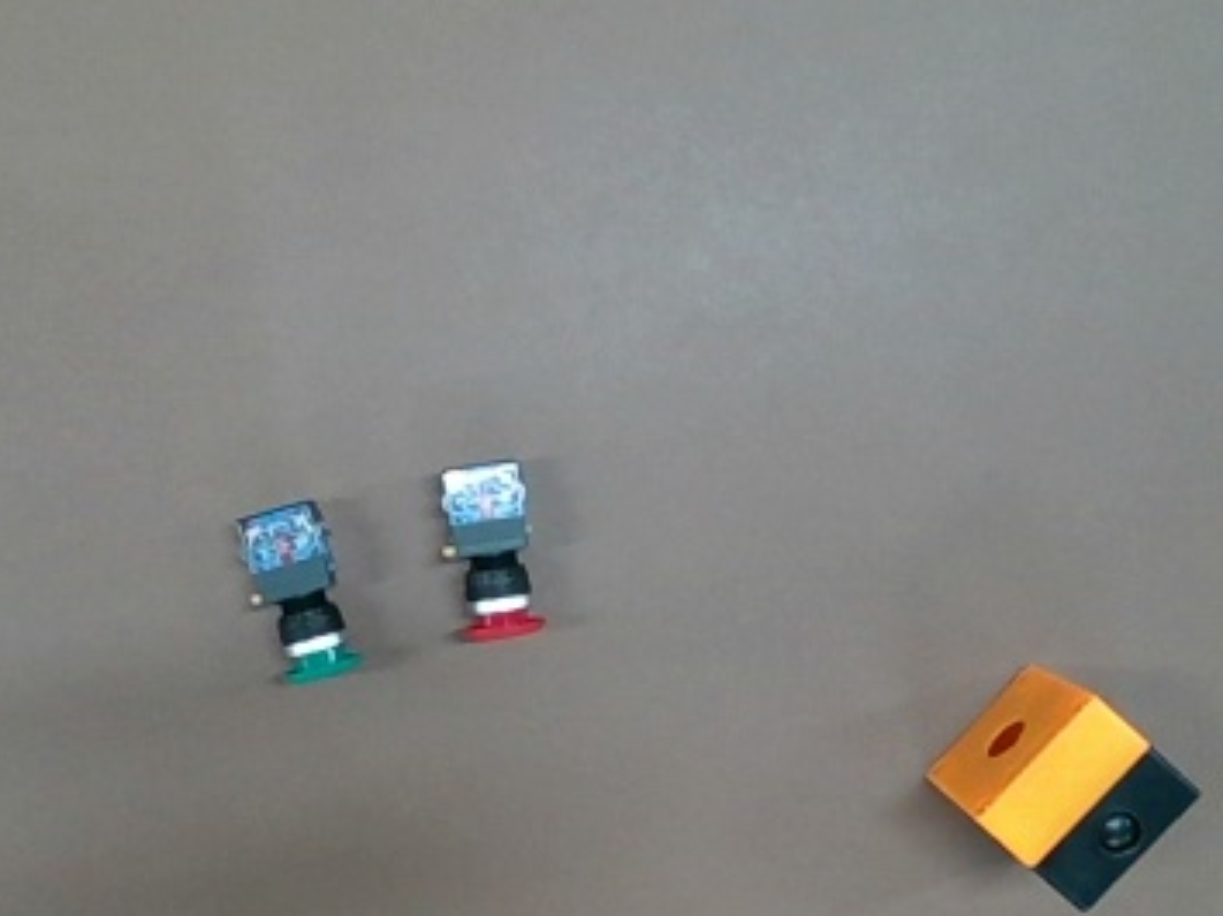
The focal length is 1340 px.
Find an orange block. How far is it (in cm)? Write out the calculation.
Pixel: (1045, 751)
Endpoints: (979, 826), (1096, 698)
Size in the image = √((1096 − 979)² + (826 − 698)²) = 173 px
Actual size ≈ 7.1 cm
Distance from the camera = focal length × actual size ÷ size in the image = 1340 × 7.1 ÷ 173 = 55.0 cm
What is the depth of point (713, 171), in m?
0.582
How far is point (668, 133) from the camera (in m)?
0.579
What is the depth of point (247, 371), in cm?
59.9
